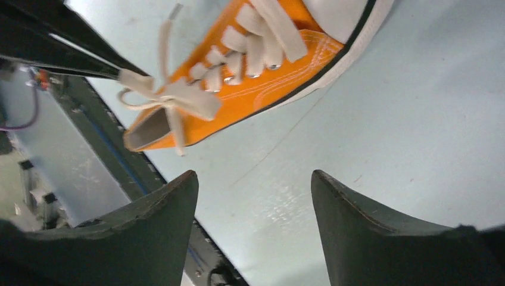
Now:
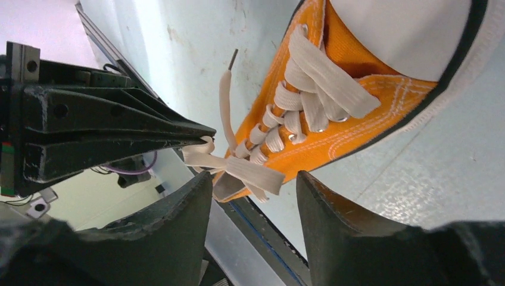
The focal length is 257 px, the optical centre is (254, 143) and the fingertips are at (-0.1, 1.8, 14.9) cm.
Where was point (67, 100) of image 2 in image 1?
out of view
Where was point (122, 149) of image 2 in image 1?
[57, 55]
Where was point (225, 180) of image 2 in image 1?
[146, 127]
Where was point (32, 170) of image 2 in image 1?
out of view
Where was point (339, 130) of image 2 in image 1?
[269, 78]
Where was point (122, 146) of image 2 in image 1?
[57, 52]
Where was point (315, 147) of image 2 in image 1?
[245, 94]
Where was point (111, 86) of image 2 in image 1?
out of view
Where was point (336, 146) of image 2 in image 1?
[262, 95]
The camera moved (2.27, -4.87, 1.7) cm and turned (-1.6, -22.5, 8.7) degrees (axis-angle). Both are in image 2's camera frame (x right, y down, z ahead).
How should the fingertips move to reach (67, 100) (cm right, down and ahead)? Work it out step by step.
In image 1: out of view, so can't triangulate
Estimated depth ~ 13.3 cm
Right of the camera = (x - centre x) * depth / focal length = (67 - 254) * 13.3 / 257 = -9.7 cm
Down from the camera = (y - centre y) * depth / focal length = (100 - 143) * 13.3 / 257 = -2.2 cm
Offset = (right, down, depth) - fingertips = (-9.7, -2.2, 13.3) - (-0.1, 1.8, 14.9) = (-9.6, -4.0, -1.6) cm
Between the fingers? no
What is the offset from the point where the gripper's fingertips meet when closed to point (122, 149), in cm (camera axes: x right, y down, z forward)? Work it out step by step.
In image 1: (57, 55)
Lens distortion: small
Corrected for the turn = (57, 55) rotated by (1.6, 22.5, -8.7) degrees = (175, 83)
Shift in y = 83 - 149 = -66 px
Pixels from centre = 83 - 143 = -60 px
Depth = (focal length * move down - pixels from centre * move ahead) / shift = (257 * (-4.87) - (-60) * 1.7) / (-66) = (-1251.59 - (-102)) / (-66) = -1149.59 / (-66) = 17.4 cm
Right of the camera = (x - centre x) * depth / focal length = (122 - 254) * 17.4 / 257 = -8.9 cm
Down from the camera = (y - centre y) * depth / focal length = (149 - 143) * 17.4 / 257 = 0.4 cm
Offset = (right, down, depth) - fingertips = (-8.9, 0.4, 17.4) - (-0.1, 1.8, 14.9) = (-8.8, -1.4, 2.5) cm
Between the fingers? no
